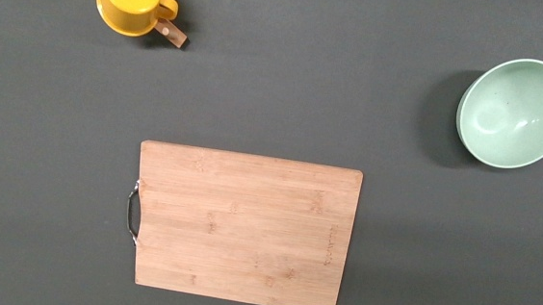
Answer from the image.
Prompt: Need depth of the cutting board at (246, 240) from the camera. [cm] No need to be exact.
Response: 58

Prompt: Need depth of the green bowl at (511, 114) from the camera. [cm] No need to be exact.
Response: 51

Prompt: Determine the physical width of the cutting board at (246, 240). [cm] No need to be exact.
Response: 32

